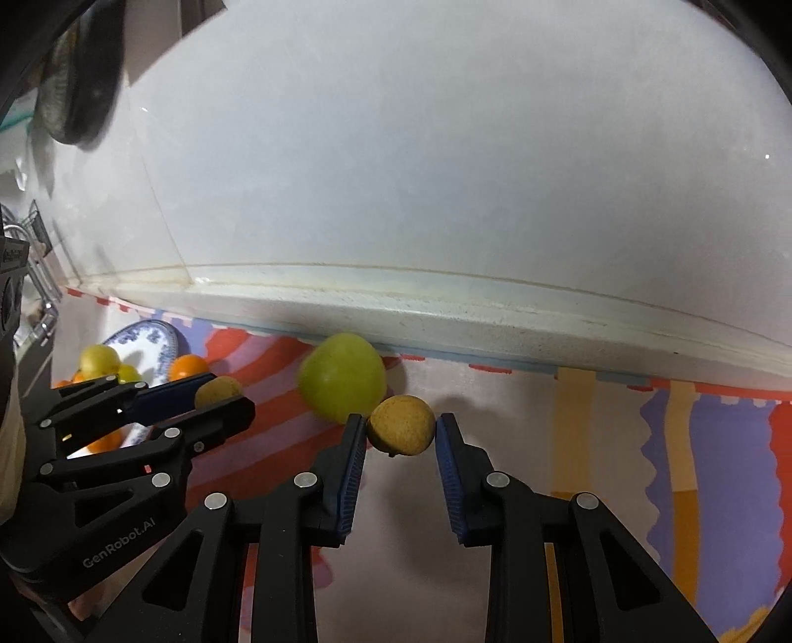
To reach the orange fruit seen at 188,365, does the tan fruit seen at 402,423 need to go left or right, judging by the image?
A) left B) right
Answer: A
The orange fruit seen at 188,365 is staying where it is; to get the tan fruit seen at 402,423 there, must it go farther from the camera or closer to it?
A) closer B) farther
Answer: B
In terms of the image's left and right, which way does the large yellow-green fruit seen at 342,378 go to reach the orange fruit seen at 188,365?
A) right B) left
Answer: B
Is the 5.2 centimetres finger gap wide enough to fit the tan fruit seen at 402,423?
A) No B) Yes
Answer: B
